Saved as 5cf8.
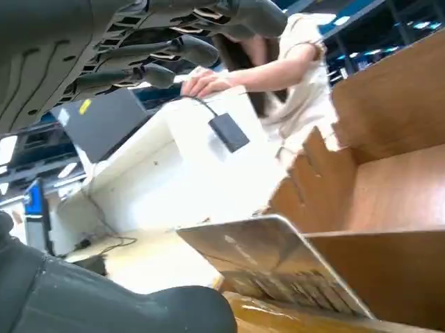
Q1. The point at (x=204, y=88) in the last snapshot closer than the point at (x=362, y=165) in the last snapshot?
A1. nope

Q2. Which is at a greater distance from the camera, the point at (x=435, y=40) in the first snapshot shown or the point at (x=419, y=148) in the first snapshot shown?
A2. point at (x=419, y=148) in the first snapshot shown

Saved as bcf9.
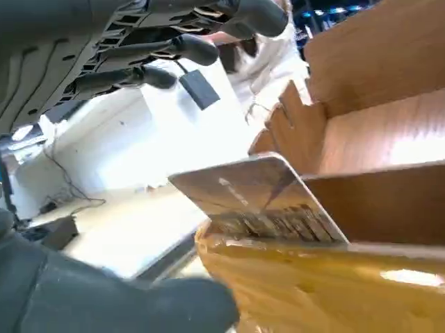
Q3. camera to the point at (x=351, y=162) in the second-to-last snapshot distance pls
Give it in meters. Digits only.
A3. 0.235

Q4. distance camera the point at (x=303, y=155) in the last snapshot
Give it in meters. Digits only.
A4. 0.219

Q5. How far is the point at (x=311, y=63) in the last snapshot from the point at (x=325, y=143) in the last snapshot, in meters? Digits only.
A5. 0.063

